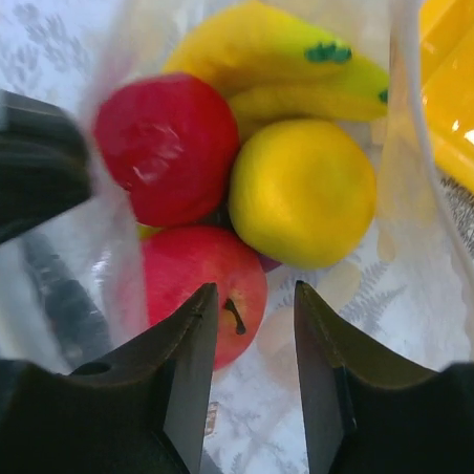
true width of the red fruit at (165,131) (centimetres): 6.3
the red fruit at (165,131) depth (from camera) (centimetres): 18.0
